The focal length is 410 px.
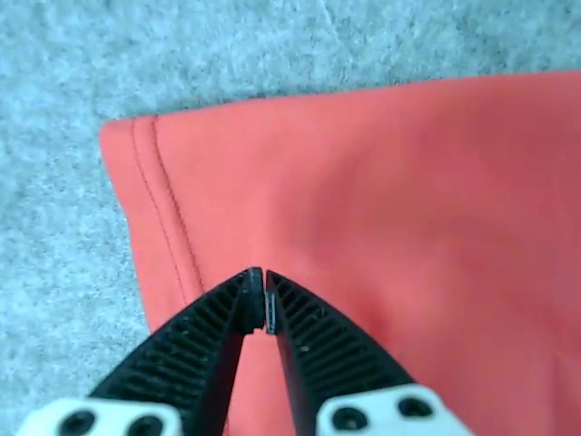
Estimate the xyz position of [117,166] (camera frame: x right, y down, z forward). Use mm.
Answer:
(-63, -18, 161)

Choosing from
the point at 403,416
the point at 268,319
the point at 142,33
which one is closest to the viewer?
the point at 403,416

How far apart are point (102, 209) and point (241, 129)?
66mm

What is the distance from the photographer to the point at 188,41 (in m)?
0.15

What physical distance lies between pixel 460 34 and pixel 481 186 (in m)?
0.06

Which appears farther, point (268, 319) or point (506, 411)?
point (506, 411)

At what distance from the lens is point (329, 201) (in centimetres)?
15.7

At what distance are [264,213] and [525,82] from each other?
0.353 ft

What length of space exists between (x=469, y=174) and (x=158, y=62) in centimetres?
12.3

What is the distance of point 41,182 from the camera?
0.17 metres

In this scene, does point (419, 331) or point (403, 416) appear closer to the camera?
point (403, 416)

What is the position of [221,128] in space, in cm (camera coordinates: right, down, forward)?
(-2.2, -3.2, 15.8)

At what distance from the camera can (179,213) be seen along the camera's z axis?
167 mm

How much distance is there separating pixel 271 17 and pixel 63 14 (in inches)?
3.00

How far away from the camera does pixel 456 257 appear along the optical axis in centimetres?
15.5

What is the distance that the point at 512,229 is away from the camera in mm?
157

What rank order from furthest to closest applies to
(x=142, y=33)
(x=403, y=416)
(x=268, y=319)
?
(x=142, y=33) → (x=268, y=319) → (x=403, y=416)

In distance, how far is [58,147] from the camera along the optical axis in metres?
0.16

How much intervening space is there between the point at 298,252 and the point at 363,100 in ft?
0.21

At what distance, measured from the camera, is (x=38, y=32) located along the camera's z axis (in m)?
0.15

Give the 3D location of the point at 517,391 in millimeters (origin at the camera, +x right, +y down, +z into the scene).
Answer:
(92, 68, 159)

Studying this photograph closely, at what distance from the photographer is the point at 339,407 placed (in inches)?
2.93
